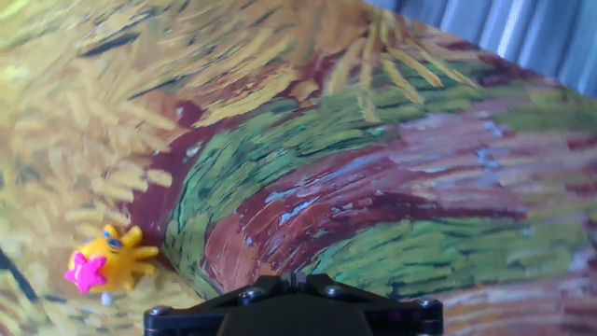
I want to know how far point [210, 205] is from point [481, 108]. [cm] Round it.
about 26 cm
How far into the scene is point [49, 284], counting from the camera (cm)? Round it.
about 38 cm
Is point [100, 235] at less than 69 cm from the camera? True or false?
true
